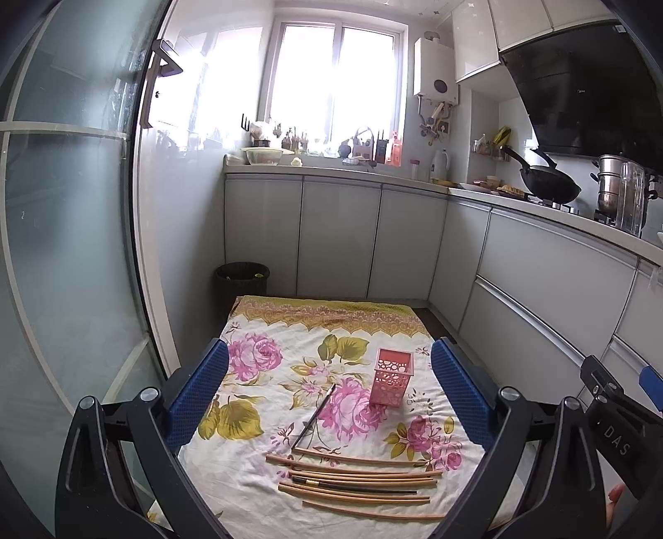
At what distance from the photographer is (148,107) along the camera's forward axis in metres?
0.275

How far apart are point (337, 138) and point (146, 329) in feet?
5.866

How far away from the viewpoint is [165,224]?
62.8 cm

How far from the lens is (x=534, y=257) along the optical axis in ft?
2.276

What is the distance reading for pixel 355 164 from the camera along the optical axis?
1597mm

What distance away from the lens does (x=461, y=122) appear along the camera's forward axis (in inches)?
57.23

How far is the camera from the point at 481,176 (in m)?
1.477

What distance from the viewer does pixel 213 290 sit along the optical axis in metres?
1.119

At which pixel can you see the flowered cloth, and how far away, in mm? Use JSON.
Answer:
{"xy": [249, 477], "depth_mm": 287}

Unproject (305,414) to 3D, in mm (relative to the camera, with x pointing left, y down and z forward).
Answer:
(51, 279, 440)

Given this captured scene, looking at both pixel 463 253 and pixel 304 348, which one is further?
pixel 463 253

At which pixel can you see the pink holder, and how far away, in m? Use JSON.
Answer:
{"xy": [393, 382], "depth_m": 0.454}

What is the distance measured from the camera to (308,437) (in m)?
0.389

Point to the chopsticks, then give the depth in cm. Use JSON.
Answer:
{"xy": [361, 483], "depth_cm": 29.8}

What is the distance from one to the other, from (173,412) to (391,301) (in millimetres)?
1502

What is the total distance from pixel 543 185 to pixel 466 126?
0.908 meters

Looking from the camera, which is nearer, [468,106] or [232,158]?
[232,158]

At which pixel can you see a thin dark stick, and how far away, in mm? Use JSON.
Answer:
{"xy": [314, 416], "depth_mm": 438}

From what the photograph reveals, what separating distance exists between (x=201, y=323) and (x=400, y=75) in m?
2.177

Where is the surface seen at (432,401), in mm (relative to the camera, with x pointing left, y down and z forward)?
(-225, 288, 484)

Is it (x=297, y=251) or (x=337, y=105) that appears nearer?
(x=297, y=251)
